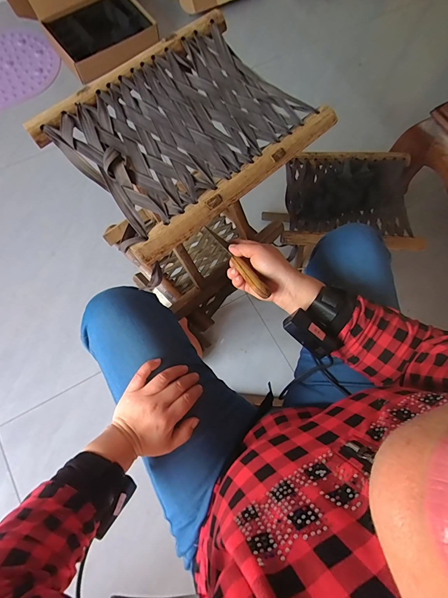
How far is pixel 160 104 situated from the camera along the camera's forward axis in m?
0.402

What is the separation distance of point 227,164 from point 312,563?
1.214 ft

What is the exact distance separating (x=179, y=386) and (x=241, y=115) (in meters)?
0.361

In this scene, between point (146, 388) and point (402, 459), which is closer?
point (402, 459)

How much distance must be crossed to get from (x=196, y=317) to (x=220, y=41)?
45.4 centimetres

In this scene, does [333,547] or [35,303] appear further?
[35,303]

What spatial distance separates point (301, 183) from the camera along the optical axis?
2.435ft

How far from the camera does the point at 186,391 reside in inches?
16.42

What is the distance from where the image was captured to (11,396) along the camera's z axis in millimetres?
873

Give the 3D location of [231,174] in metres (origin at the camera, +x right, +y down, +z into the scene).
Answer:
(0.009, -0.148, 0.367)

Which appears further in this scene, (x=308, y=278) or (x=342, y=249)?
(x=342, y=249)

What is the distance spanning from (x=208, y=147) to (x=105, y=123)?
0.441 ft

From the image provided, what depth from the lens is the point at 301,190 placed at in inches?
28.68

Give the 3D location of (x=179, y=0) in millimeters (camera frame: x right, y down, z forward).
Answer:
(-204, -1381, 1434)

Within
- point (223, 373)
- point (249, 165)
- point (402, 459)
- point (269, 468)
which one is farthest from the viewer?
point (223, 373)

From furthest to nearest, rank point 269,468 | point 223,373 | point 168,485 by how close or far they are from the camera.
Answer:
point 223,373 → point 168,485 → point 269,468

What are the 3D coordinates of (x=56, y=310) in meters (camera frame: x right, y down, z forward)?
(-0.510, 0.036, 0.945)

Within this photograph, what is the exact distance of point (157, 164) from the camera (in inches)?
14.99

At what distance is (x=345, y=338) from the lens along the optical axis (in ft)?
1.339

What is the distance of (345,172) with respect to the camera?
2.316 ft

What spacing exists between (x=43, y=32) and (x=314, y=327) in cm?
163.8

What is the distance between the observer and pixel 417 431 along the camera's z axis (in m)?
0.096

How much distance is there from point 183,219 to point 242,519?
0.279 metres
